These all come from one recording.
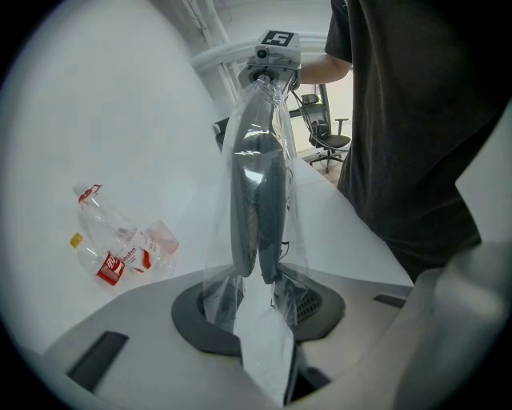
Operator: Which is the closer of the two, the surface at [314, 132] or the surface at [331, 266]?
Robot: The surface at [331, 266].
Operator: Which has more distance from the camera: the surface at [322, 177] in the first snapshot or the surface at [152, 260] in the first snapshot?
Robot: The surface at [322, 177] in the first snapshot.
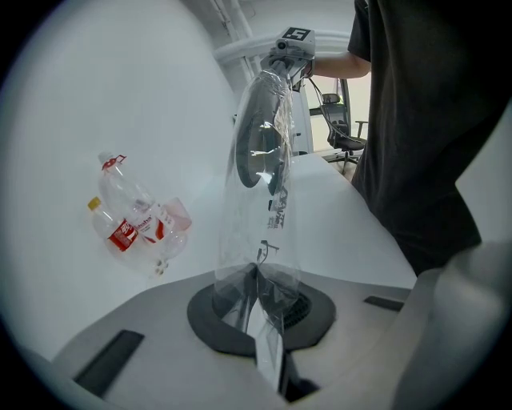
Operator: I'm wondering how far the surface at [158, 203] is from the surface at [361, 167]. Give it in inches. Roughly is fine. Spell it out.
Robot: Twenty inches.
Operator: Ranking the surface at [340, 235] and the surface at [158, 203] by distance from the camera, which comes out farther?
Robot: The surface at [158, 203].
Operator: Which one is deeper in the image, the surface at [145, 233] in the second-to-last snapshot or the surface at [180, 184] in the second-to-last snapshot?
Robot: The surface at [180, 184] in the second-to-last snapshot.
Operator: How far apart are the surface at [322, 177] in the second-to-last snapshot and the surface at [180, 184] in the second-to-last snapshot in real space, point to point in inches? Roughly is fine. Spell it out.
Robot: Twenty-four inches.
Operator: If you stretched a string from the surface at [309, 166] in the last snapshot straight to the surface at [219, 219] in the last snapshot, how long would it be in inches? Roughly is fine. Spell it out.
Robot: Sixteen inches.
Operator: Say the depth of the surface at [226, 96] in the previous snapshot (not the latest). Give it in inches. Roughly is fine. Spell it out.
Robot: Fifty-nine inches.
